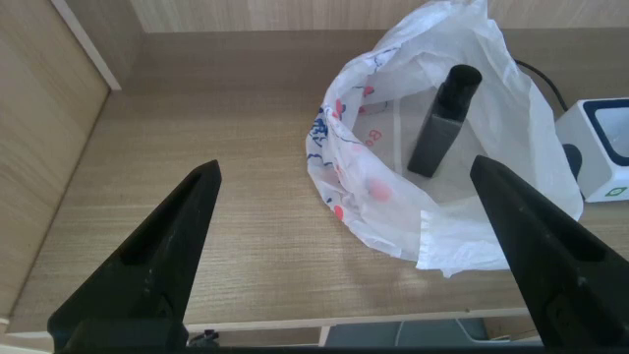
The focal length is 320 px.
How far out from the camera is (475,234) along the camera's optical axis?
0.269m

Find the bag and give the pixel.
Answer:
(472,231)

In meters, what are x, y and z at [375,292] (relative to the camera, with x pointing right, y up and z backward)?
(0.056, -0.102, -0.308)

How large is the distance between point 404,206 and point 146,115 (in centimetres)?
34.6

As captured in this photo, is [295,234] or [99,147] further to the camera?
[99,147]

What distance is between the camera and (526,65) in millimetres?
511

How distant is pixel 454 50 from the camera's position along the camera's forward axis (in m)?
0.402

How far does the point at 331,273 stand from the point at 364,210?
2.73 inches

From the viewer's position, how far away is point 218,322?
0.290 metres

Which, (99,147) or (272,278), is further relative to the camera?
(99,147)

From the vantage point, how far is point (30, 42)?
30.8 centimetres

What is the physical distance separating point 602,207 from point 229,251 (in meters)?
0.419

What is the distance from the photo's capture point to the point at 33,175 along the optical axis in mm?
313

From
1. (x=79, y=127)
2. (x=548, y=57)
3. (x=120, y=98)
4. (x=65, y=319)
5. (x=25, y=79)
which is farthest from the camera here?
(x=548, y=57)

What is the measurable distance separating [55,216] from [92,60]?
19.8 cm

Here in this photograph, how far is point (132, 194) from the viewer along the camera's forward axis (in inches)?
13.99

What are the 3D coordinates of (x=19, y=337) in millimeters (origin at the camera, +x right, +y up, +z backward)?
(-260, -133, -283)

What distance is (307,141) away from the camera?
0.382 meters
